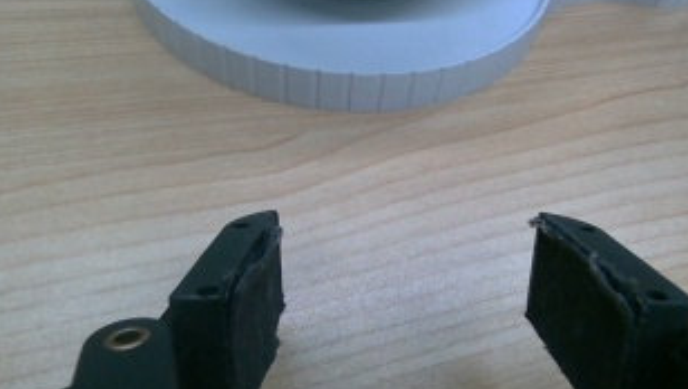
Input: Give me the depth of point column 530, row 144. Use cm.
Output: Looks like 16 centimetres.
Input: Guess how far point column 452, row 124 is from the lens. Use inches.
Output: Somewhere near 6 inches.
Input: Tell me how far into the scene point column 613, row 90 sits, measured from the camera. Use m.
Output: 0.18 metres.
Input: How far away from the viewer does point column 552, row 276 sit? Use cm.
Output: Close to 9 centimetres.
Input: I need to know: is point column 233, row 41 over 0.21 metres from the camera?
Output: No.
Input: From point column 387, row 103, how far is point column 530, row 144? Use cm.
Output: It comes to 5 centimetres.
